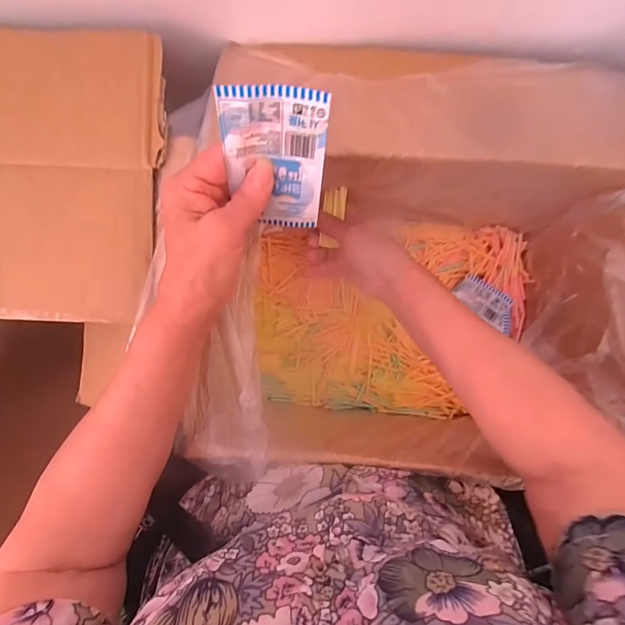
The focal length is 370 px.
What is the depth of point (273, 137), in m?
0.25
